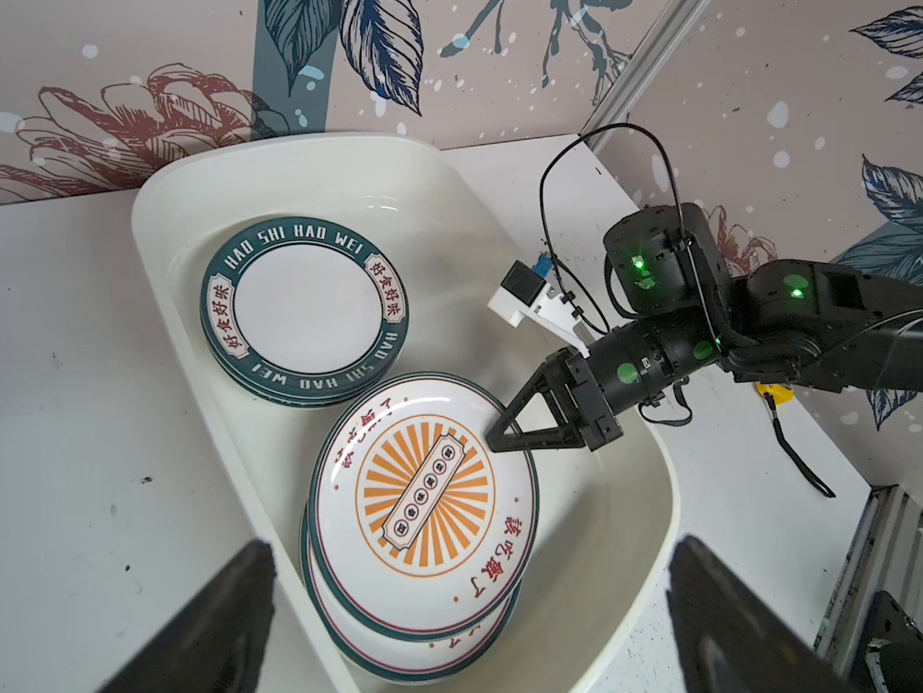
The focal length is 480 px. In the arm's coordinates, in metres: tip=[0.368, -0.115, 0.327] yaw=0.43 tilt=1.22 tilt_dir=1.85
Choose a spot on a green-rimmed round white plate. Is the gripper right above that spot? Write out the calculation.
Green-rimmed round white plate: pixel (400, 660)
Where the gripper would land: (280, 682)
Gap right in the picture ~ 0.073 m
Gap up in the picture ~ 0.012 m
Picture right, in the arm's axes = (cos(yaw), sin(yaw)) = (cos(0.43), sin(0.43)) = (0.909, 0.417)
Picture up, in the arm's axes = (-sin(yaw), cos(yaw)) = (-0.417, 0.909)
Move = gap right * picture right + gap up * picture up = 0.073 * (0.909, 0.417) + 0.012 * (-0.417, 0.909) = (0.061, 0.041) m
Goal = tip + move = (0.368, -0.115) + (0.061, 0.041) = (0.429, -0.074) m
Distance to move = sqrt(0.061**2 + 0.041**2) = 0.073 m
Lined up (within 0.02 m)? 0.073 >= 0.02, so no
